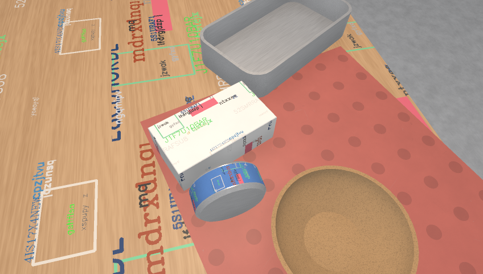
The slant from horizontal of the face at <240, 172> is 20 degrees.
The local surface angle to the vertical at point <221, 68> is 0 degrees.
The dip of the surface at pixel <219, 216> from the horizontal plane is 90 degrees.
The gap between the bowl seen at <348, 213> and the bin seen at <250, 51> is 16.2 centimetres.
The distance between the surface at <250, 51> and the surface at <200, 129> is 22.0 centimetres.
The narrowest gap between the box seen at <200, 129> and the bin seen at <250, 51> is 1.5 centimetres.
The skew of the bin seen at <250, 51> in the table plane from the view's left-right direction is 45 degrees.
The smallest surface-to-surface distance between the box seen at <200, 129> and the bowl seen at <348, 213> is 8.0 centimetres.
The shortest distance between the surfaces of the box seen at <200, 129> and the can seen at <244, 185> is 2.2 centimetres.
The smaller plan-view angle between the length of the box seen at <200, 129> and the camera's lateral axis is 36 degrees.
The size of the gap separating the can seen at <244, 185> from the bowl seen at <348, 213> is 1.5 centimetres.
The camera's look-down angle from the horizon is 56 degrees.
